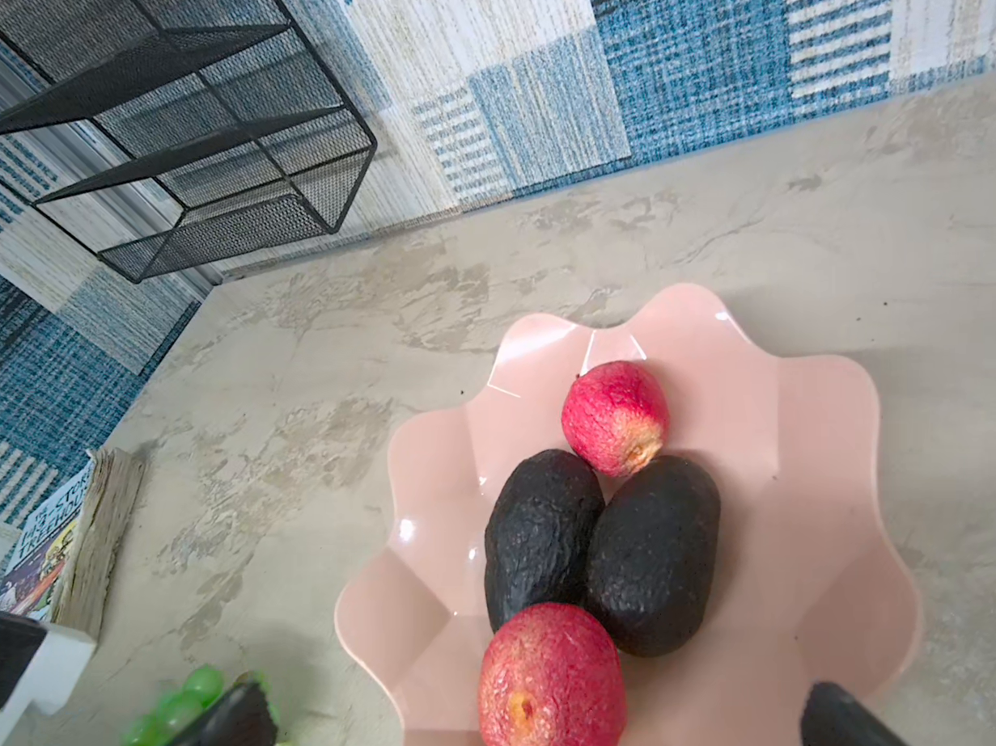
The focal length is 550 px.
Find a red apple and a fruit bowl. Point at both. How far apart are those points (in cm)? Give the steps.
Red apple: pixel (553, 688), depth: about 19.5 cm
Fruit bowl: pixel (816, 604), depth: about 21.4 cm
Offset in the image plane: about 10.6 cm
Depth offset = 21.4 - 19.5 = 1.9 cm
Distance = sqrt(offset in the image plane^2 + depth offset^2) = sqrt(10.6^2 + 1.9^2) = 10.8 cm
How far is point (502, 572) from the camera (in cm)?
25.4
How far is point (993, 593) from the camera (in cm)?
22.1
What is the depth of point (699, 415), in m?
0.292
